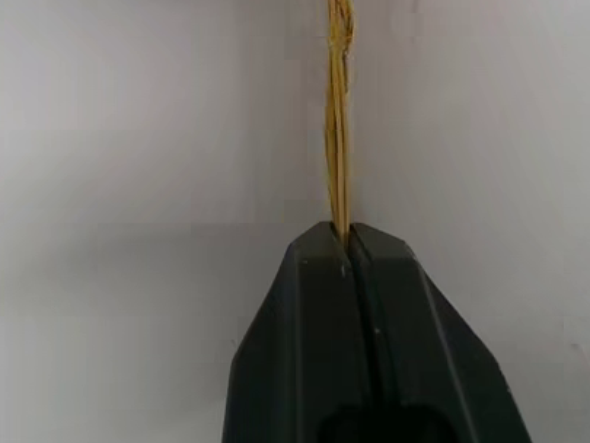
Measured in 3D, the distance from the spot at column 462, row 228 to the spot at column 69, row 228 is 74 mm.
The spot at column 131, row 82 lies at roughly 109 mm from the camera.
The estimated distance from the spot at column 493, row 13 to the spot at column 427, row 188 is 38 mm.
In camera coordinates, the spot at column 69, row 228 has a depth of 108 mm.
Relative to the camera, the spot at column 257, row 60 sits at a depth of 109 mm.
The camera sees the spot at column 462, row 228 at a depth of 109 mm.
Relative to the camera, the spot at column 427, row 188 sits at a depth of 109 mm.
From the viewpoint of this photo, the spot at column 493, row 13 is 112 mm away.
